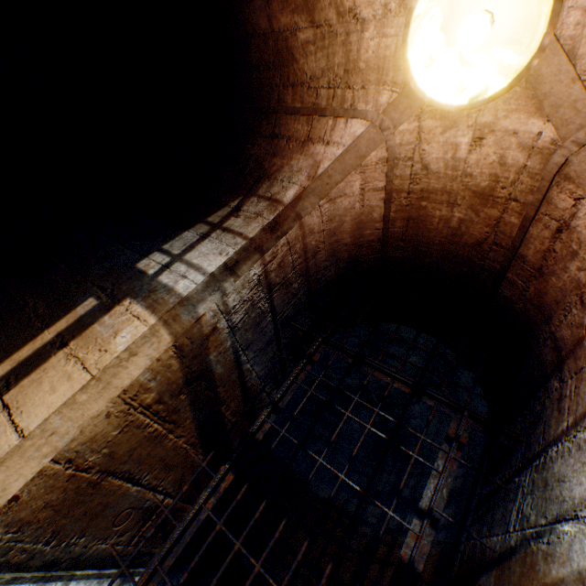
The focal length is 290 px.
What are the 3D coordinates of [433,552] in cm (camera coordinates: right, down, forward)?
(119, 219, 247)

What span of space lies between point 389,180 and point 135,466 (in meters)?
2.37

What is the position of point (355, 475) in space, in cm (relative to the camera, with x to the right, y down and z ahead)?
(98, 287, 460)

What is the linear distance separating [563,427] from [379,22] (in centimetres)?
220

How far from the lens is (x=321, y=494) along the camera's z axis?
4.70 metres

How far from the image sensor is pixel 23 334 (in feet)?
5.41

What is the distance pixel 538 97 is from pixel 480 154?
1.17ft

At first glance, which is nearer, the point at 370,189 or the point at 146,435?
the point at 146,435

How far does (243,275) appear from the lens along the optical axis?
181 centimetres

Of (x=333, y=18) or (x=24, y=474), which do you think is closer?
(x=24, y=474)

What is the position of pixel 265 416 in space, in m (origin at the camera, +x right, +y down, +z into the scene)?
(-0.19, 0.85, 2.03)

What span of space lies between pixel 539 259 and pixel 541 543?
4.51 feet

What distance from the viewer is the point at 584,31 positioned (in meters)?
1.20

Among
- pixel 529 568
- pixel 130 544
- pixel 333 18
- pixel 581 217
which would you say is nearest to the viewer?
pixel 529 568

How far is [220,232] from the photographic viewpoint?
200 centimetres

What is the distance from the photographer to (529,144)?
1506mm

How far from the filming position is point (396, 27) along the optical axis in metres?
1.55

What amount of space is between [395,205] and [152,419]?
6.95 ft

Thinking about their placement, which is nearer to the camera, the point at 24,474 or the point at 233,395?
the point at 24,474

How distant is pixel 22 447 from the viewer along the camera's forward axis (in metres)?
1.21

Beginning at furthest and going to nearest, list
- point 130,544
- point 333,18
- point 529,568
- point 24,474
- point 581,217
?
point 130,544 → point 333,18 → point 581,217 → point 24,474 → point 529,568

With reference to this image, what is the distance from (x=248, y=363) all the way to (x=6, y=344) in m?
1.40

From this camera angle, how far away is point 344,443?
5.15 m
